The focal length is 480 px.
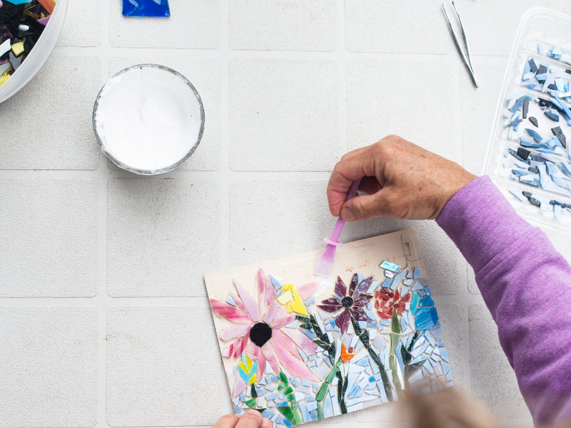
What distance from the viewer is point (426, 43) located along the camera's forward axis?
690 millimetres

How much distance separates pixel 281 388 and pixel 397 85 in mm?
453

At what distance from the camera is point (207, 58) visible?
0.66 meters

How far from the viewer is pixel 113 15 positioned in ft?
2.16

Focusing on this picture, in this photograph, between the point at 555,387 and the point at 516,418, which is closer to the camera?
the point at 555,387

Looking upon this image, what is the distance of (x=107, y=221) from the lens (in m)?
0.65

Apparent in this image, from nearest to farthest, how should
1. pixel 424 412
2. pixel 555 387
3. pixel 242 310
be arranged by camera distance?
pixel 424 412, pixel 555 387, pixel 242 310

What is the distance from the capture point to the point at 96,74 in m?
0.65

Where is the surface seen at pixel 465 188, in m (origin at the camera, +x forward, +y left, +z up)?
(0.59, -0.22, 0.03)

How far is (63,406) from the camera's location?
64cm

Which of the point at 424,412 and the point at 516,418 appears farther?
the point at 516,418

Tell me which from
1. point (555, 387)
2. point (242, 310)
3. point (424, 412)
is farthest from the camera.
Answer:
point (242, 310)

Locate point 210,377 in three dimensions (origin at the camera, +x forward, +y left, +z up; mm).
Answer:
(648, 102, -223)

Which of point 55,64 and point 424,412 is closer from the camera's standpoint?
point 424,412

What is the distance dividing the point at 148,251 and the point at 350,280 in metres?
0.28

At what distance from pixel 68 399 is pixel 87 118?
0.38 m

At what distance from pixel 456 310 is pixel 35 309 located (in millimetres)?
580

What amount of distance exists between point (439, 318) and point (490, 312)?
67 mm

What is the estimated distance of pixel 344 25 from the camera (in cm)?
68

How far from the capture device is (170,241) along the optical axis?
2.13ft

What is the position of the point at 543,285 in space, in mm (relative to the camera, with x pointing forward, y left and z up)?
(568, -303, -84)

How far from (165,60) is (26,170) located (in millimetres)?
242

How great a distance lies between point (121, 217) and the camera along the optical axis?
2.12 ft
